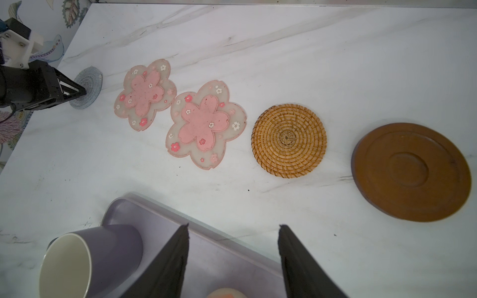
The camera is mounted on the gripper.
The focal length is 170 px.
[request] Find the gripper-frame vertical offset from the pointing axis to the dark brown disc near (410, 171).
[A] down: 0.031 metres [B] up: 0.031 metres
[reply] A
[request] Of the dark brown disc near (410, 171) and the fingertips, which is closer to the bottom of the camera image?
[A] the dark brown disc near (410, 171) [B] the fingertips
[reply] B
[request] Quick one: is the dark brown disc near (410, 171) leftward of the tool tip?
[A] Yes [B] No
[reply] B
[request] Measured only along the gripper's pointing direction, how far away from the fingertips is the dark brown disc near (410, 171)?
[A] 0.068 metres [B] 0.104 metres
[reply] B
